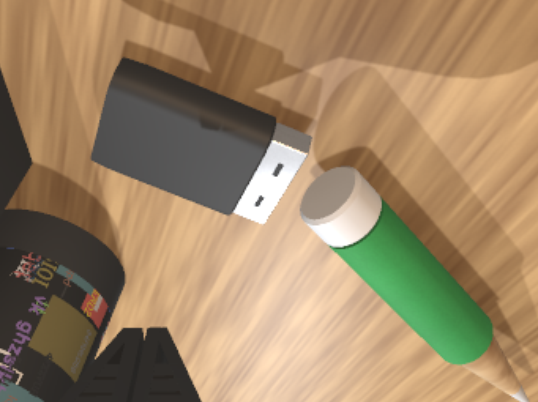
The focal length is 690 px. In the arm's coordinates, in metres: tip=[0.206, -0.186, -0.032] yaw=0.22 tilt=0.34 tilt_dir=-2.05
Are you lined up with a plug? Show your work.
Plug: at (196, 142)
Going straight down, the gripper lands at: (209, 166)
Error right in the picture ≈ -0.003 m
Error up in the picture ≈ 0.008 m
Picture right, in the arm's axes = (cos(yaw), sin(yaw)) = (cos(0.22), sin(0.22)) = (0.976, 0.218)
Picture up, in the arm's axes = (-sin(yaw), cos(yaw)) = (-0.218, 0.976)
Move = error right × picture right + error up × picture up = -0.003 × (0.976, 0.218) + 0.008 × (-0.218, 0.976) = (-0.005, 0.007) m
New position = tip + move = (0.206, -0.186) + (-0.005, 0.007) = (0.201, -0.179) m
Length of the move = √((-0.005)² + 0.007²) = 0.009 m
Lined up (within 0.02 m)? 0.009 < 0.02, so yes
